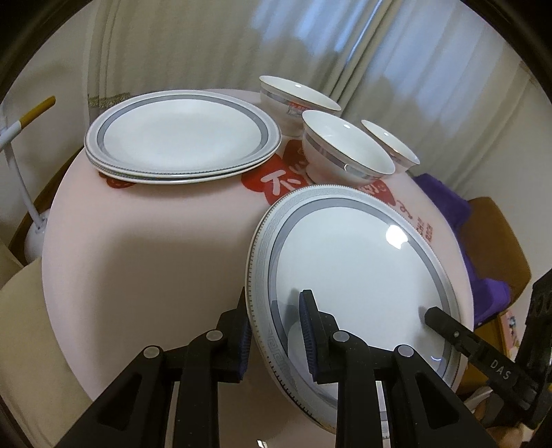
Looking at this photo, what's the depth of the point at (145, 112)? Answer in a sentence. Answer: The point at (145, 112) sits about 7.8in away.
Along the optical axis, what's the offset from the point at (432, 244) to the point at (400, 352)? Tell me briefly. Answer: Close to -7.8in.
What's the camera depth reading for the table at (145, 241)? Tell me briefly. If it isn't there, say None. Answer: Looks like 5.6in.
